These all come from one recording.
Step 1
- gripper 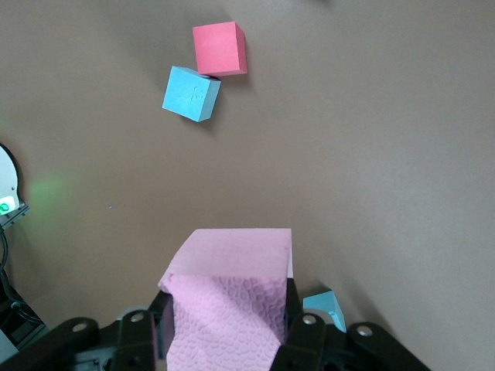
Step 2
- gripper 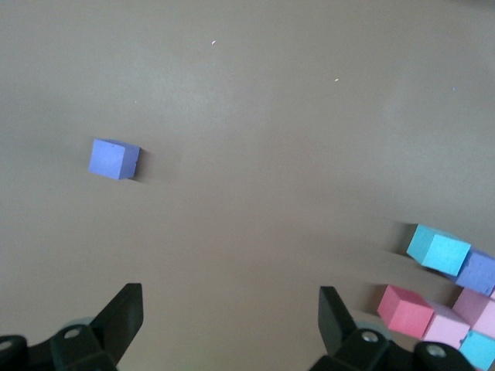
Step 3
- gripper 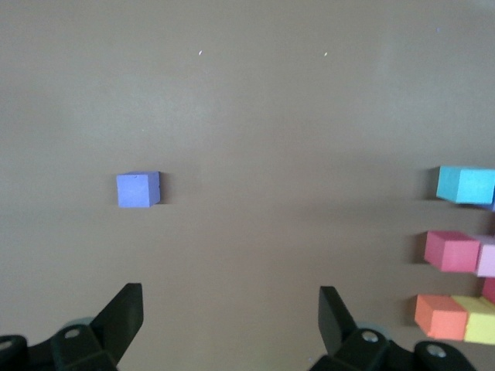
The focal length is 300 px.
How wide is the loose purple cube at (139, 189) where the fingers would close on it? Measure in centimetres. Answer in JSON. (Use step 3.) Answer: {"result_cm": 7.8}
